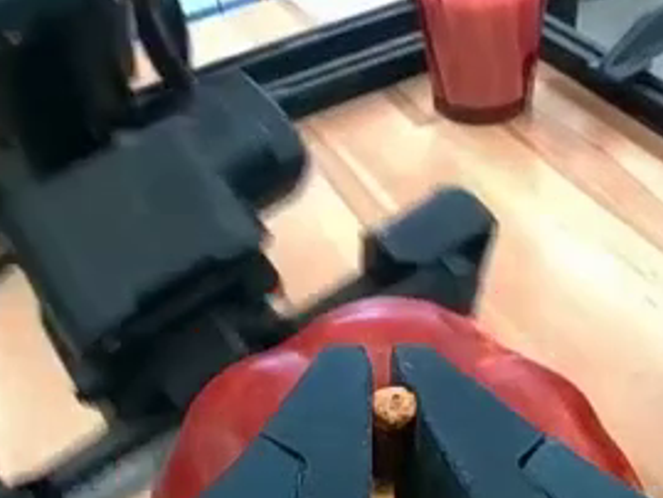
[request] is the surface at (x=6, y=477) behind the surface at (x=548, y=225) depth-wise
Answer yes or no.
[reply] no
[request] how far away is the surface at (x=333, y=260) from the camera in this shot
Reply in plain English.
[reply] The surface at (x=333, y=260) sits 0.412 m from the camera.
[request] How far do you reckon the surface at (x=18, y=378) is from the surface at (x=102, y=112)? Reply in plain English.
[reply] A string stretched from the surface at (x=18, y=378) to the surface at (x=102, y=112) would measure 0.212 m.
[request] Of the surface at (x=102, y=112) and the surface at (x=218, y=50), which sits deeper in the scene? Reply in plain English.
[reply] Given the surface at (x=102, y=112) and the surface at (x=218, y=50), the farther one from the lens is the surface at (x=218, y=50).
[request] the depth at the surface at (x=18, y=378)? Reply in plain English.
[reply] The picture puts the surface at (x=18, y=378) at a depth of 0.375 m.
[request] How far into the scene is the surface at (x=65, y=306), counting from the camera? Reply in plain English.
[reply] In this image, the depth of the surface at (x=65, y=306) is roughly 0.179 m.
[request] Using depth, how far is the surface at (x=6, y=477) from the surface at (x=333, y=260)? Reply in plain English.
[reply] The 3D distance between the surface at (x=6, y=477) and the surface at (x=333, y=260) comes to 0.182 m.
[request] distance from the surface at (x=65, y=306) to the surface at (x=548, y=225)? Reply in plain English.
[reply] The 3D distance between the surface at (x=65, y=306) and the surface at (x=548, y=225) comes to 0.290 m.
